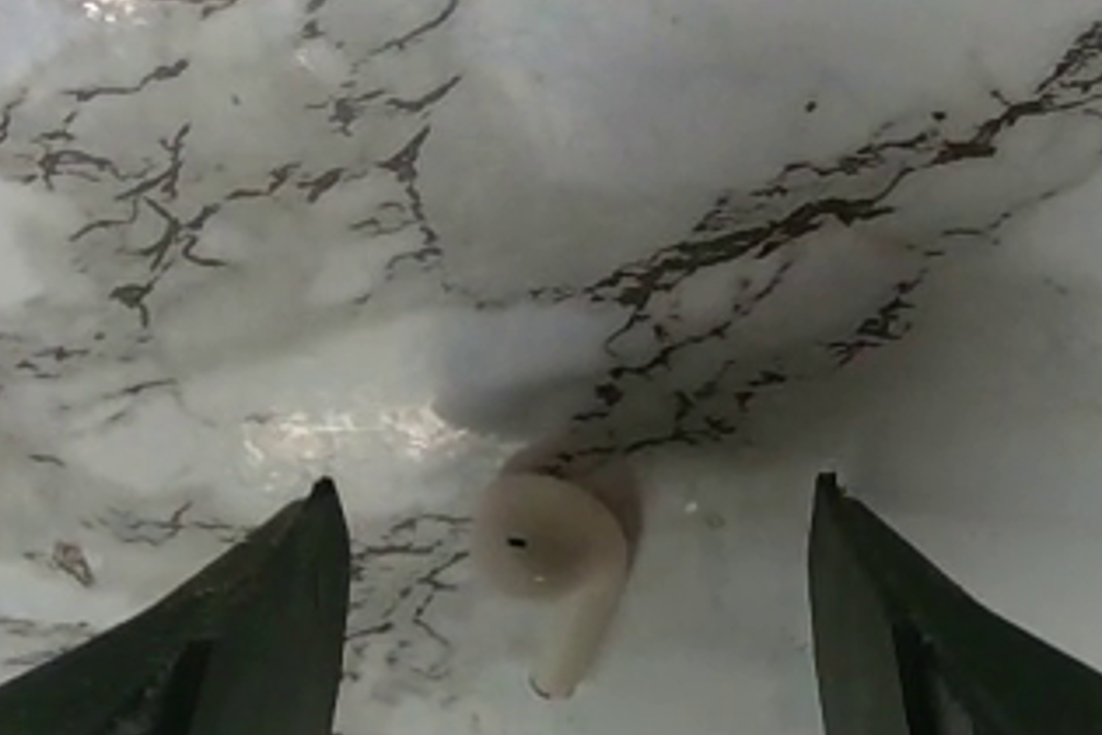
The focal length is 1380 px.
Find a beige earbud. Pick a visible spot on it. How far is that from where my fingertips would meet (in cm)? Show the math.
Where the fingertips would meet: pixel (575, 532), depth ≈ 14.9 cm
Beige earbud: pixel (547, 537), depth ≈ 17.0 cm
Ahead = object depth - fingertip depth = 17.0 - 14.9 = 2.1 cm
Right of the fingertips ≈ -0.4 cm
Down from the fingertips ≈ 0.3 cm
Total distance = √(ahead² + right² + down²) = √(2.1² + (-0.4)² + 0.3²) = 2.2 cm
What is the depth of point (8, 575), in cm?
19.2
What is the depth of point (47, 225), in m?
0.170
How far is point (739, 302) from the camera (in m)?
0.153
